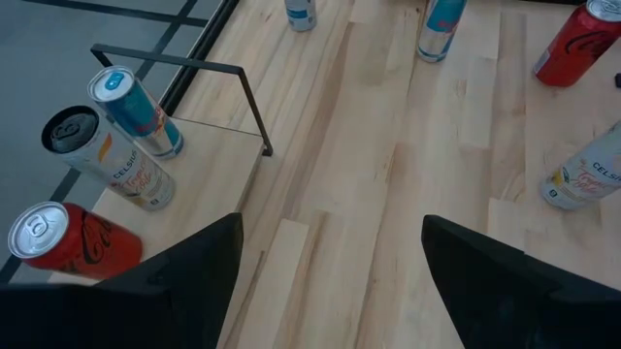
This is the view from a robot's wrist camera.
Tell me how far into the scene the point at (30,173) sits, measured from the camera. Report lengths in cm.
Roughly 155.1 cm.

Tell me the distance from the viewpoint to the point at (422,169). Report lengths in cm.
It's about 46.8 cm away.

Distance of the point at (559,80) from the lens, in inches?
Roughly 19.5 in.

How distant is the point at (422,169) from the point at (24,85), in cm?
Approximately 235.6 cm.

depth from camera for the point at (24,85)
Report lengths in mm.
Somewhere near 1824 mm.

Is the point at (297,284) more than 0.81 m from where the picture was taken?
no

